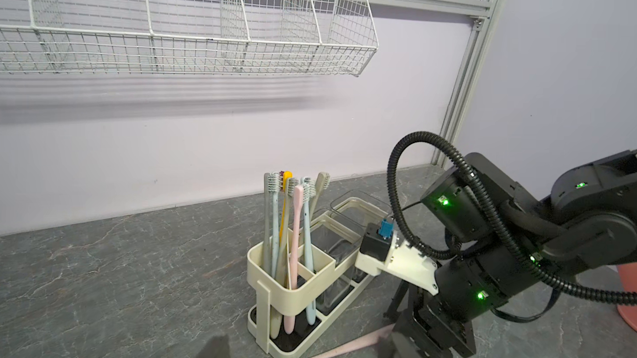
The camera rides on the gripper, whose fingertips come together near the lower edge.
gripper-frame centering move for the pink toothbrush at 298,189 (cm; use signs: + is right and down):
(-0.2, 4.9)
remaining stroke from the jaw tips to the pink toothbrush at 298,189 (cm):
19.9
